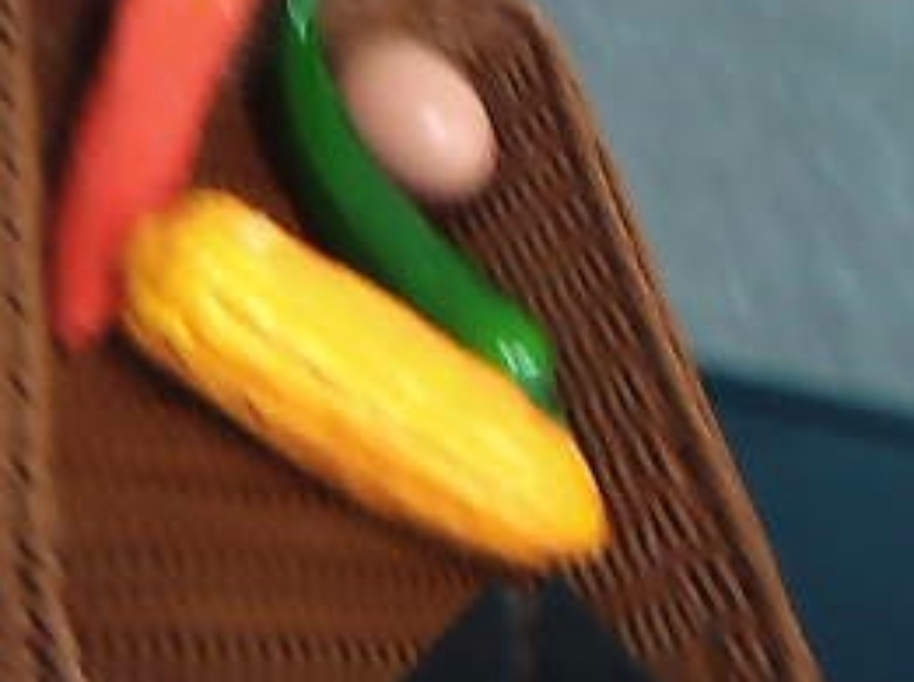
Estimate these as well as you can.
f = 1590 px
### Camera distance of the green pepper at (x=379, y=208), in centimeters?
45.7 cm.

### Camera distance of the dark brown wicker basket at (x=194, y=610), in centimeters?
36.0 cm.

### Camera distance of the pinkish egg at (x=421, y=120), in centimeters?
48.3 cm.

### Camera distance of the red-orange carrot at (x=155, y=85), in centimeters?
41.5 cm.

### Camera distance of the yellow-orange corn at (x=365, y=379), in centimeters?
37.7 cm.

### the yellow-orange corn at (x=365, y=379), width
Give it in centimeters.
4.6 cm.

